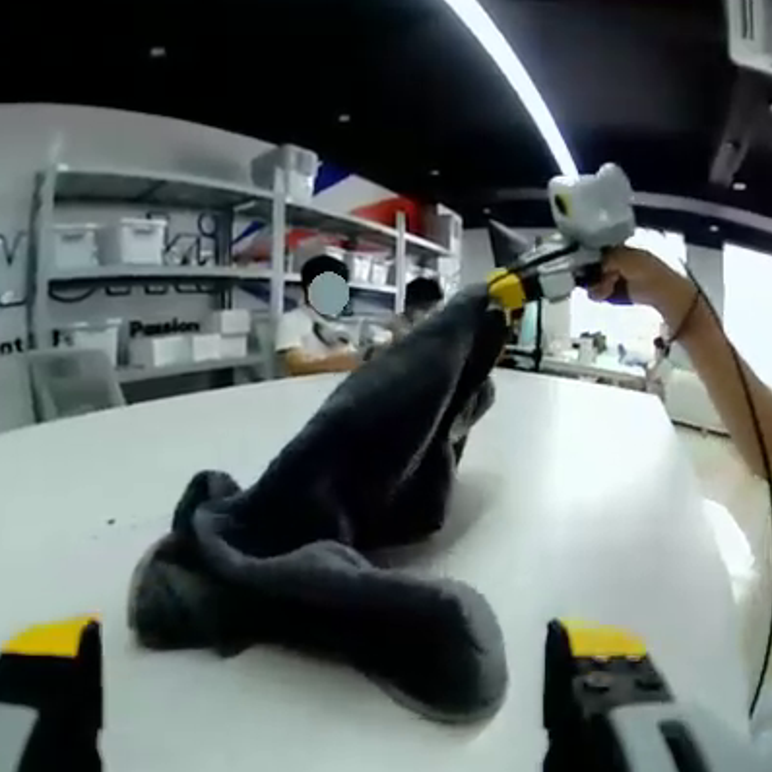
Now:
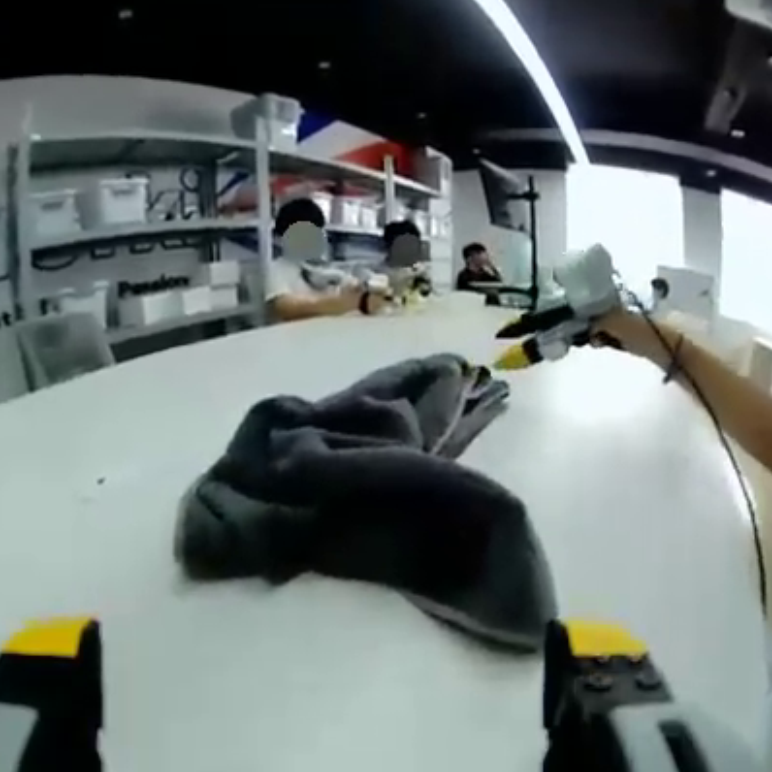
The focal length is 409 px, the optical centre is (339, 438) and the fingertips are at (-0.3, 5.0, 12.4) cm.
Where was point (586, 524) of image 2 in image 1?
[573, 580]
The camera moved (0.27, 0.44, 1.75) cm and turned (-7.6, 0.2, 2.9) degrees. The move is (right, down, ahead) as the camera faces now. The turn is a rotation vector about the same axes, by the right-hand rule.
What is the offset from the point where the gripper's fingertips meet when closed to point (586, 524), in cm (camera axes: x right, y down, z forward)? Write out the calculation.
Same point in image 1: (573, 580)
Lens distortion: too large to triangulate
Estimated depth ~ 28.5 cm
Right of the camera ~ 20.3 cm
Down from the camera ~ 7.1 cm
Offset = (right, down, depth) - fingertips = (20.3, 7.1, 28.5) - (-0.3, 5.0, 12.4) = (20.6, 2.1, 16.1) cm
Between the fingers? no
